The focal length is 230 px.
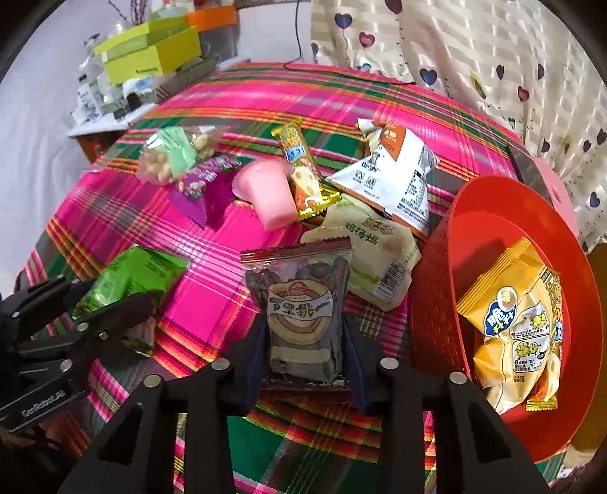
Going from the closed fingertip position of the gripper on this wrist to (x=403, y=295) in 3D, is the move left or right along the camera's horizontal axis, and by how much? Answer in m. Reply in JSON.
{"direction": "right", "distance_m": 0.061}

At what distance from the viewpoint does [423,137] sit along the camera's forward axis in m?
0.246

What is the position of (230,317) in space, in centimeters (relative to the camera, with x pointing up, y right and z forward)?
(-3.7, -4.6, 14.0)

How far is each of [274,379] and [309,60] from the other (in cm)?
73.8

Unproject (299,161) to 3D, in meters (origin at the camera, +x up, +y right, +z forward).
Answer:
(0.078, -0.002, 0.178)

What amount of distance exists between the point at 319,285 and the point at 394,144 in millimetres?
115

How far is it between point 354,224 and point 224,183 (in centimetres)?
9.9

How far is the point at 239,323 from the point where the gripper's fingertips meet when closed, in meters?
0.042

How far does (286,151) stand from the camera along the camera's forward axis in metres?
0.191

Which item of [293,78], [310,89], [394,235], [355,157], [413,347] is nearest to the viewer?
[413,347]

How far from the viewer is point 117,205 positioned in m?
0.196

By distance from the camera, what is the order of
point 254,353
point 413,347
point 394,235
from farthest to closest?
point 394,235 > point 413,347 > point 254,353

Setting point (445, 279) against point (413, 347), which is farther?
point (413, 347)

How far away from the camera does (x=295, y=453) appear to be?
0.322 feet

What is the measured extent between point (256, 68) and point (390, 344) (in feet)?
2.029

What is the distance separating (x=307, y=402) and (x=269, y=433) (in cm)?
2.9

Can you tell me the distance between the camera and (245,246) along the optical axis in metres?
0.165

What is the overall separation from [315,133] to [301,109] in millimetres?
74

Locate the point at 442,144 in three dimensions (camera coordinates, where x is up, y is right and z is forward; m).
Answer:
(0.149, 0.184, 0.241)

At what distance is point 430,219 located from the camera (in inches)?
6.90

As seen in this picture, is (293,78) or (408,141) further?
(293,78)

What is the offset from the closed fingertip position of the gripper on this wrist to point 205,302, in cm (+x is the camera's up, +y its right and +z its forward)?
(0.7, -6.6, 1.5)

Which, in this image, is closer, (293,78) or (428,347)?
(428,347)

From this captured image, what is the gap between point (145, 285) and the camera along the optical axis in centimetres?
12.4

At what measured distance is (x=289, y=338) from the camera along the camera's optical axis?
0.105 m

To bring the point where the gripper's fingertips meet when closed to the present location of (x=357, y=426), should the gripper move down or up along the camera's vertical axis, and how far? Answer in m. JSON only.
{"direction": "down", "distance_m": 0.059}

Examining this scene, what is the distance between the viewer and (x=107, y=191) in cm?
21.1
